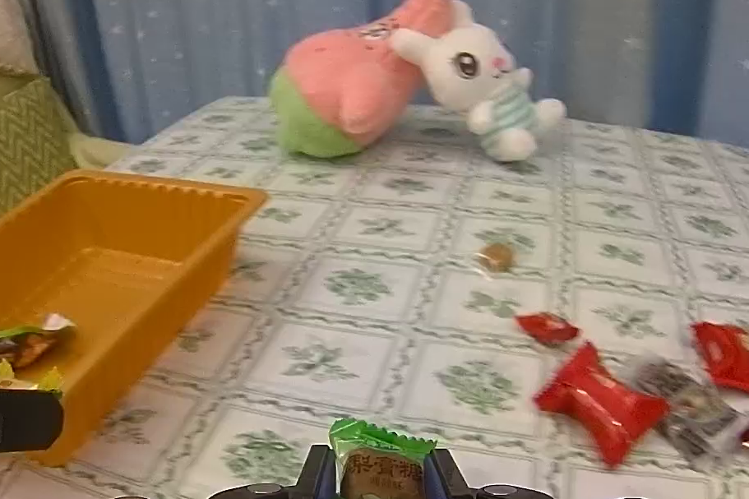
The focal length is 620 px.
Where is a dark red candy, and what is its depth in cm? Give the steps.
Pixel: (543, 327)
Edge pixels: (520, 314), (569, 339)
Size in pixels = sqrt((569 - 520)^2 + (339 - 314)^2) = 55 px
Actual size ≈ 3.8 cm
Depth = focal length * actual size / size in pixels = 620 * 3.8 / 55 = 42.8 cm
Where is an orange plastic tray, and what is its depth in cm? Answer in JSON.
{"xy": [127, 256], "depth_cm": 50.9}
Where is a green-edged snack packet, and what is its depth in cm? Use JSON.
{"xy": [382, 494], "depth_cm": 13.5}
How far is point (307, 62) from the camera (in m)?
0.61
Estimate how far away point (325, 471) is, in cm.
12.0
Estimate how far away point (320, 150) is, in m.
0.64
